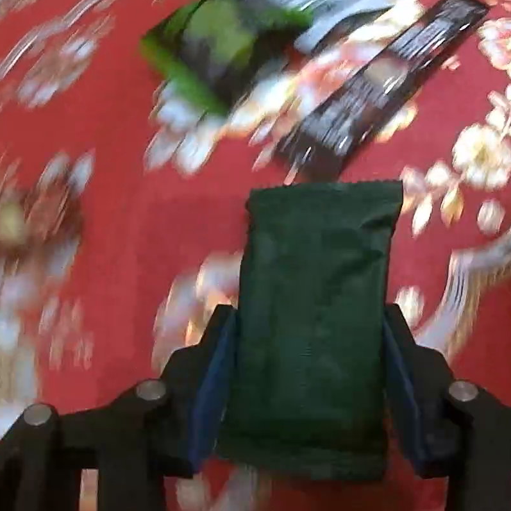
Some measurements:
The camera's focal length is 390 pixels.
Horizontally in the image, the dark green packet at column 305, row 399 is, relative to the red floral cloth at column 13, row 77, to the right.
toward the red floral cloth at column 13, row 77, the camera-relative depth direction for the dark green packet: farther
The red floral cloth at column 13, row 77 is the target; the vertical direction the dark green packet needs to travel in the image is up.
